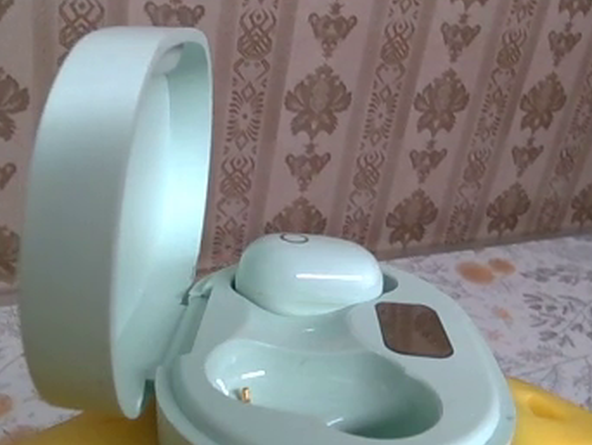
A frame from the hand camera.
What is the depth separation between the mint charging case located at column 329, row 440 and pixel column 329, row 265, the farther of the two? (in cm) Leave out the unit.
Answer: 3.0
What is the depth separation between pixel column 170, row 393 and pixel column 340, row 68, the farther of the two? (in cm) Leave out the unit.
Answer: 54.2
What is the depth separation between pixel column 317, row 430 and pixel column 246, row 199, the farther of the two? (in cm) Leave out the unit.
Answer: 58.4
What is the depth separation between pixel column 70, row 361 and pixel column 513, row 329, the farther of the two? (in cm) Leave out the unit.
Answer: 57.5
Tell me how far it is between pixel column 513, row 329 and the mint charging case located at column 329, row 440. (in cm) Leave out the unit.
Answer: 61.2
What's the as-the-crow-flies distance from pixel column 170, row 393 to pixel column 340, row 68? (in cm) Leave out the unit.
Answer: 56.7
